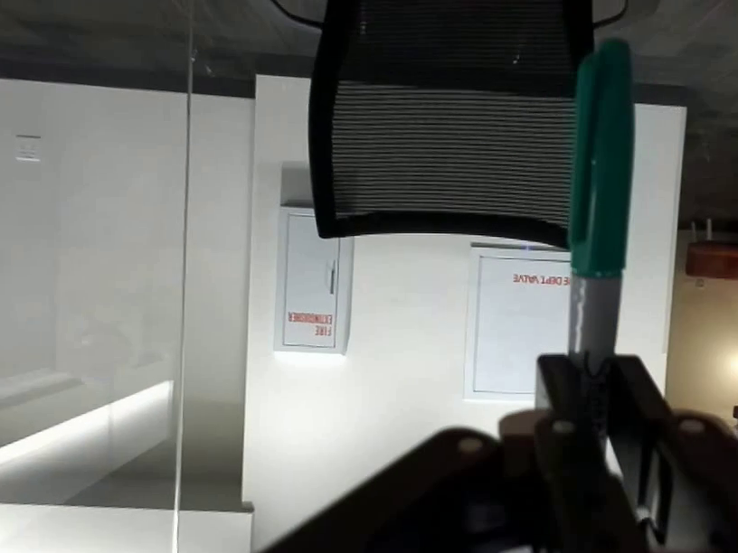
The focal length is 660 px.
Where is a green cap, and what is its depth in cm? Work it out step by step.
Position in the image: (595, 257)
Endpoints: (595, 277), (610, 40)
Apparent size = √((610 − 595)² + (277 − 40)²) = 237 px
True size ≈ 5.0 cm
Distance = focal length × true size ÷ apparent size = 660 × 5.0 ÷ 237 = 13.9 cm
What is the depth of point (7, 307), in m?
3.704
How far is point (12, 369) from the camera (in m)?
3.720
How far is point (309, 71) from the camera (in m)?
3.600
